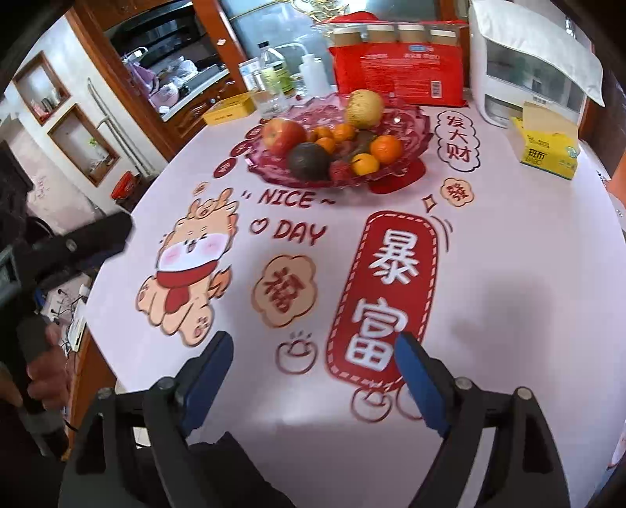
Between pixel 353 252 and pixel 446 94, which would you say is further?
pixel 446 94

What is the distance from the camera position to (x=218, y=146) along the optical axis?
52.1 cm

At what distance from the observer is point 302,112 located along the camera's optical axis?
374 millimetres

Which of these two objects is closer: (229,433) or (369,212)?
(229,433)

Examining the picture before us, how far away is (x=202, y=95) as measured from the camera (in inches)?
46.88

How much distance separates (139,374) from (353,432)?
0.33 m

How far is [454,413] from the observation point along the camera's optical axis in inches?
2.40

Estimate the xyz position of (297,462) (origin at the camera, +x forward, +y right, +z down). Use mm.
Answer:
(184, -16, 196)

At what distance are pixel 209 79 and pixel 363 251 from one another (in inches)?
72.47

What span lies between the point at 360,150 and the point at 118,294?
53.3 cm

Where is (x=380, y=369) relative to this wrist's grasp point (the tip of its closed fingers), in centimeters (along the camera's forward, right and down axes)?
(8.2, 6.4, 6.0)

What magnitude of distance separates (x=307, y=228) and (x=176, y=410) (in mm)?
273

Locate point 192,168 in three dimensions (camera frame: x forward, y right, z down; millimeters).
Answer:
(507, -305, -253)

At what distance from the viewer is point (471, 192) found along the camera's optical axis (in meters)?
0.27

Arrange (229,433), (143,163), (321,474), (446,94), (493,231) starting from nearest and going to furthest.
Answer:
(321,474) → (229,433) → (493,231) → (446,94) → (143,163)

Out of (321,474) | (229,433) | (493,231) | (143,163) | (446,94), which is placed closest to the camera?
(321,474)

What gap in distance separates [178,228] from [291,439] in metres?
0.40

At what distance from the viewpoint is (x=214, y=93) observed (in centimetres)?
126.9

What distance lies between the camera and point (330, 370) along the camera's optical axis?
224mm

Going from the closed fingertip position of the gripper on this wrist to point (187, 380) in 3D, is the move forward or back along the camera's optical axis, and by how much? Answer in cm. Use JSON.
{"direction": "back", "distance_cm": 5.4}

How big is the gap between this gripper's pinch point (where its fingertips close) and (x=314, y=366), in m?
0.12

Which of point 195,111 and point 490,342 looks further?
point 195,111

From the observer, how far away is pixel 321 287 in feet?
0.88

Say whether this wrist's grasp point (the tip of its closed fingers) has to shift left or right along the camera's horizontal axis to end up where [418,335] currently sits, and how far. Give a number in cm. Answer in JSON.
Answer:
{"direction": "right", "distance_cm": 10.3}

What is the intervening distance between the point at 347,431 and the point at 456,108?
620 millimetres

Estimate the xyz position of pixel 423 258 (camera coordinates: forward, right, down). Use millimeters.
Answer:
(251, 124, -13)

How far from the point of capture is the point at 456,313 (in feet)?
0.70
